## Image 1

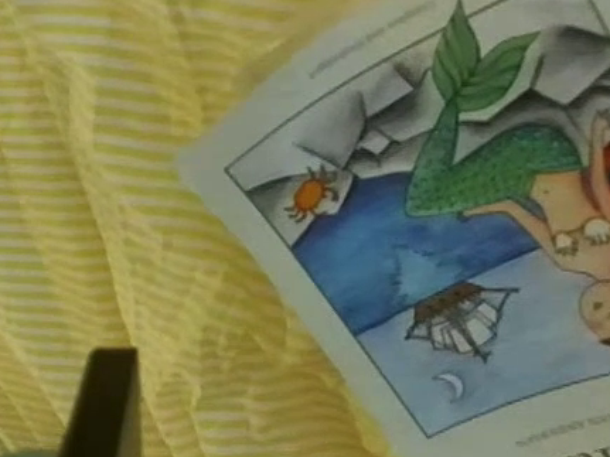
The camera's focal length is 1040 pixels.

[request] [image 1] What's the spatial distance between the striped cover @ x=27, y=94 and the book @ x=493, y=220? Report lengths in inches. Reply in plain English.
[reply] They're about 11.5 inches apart.
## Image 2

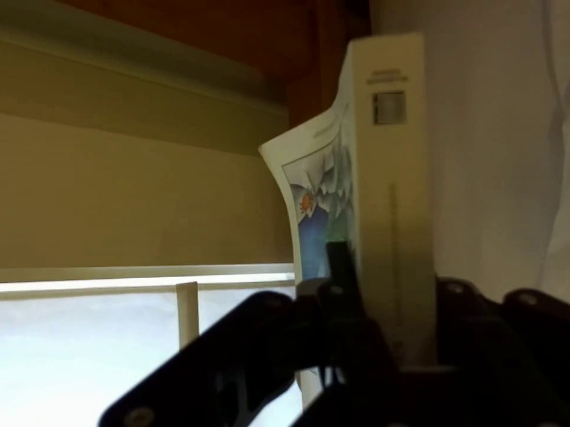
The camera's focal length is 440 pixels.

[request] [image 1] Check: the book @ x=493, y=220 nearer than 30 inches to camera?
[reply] yep
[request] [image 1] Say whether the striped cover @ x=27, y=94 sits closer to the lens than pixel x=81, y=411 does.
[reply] nope
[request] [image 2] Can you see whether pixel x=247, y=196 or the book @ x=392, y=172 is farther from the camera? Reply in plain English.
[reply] Pixel x=247, y=196 is farther.
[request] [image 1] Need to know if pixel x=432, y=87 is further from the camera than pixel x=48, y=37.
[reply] nope
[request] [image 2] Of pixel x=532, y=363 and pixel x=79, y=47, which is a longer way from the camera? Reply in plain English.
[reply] Pixel x=79, y=47 is further away.
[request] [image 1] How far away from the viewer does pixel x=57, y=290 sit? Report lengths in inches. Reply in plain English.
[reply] Its depth is about 21.6 inches.
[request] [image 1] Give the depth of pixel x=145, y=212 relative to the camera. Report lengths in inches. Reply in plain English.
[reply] Close to 17.0 inches.
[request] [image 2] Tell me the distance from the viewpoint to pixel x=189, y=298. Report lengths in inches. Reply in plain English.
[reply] Depth: 19.4 inches.
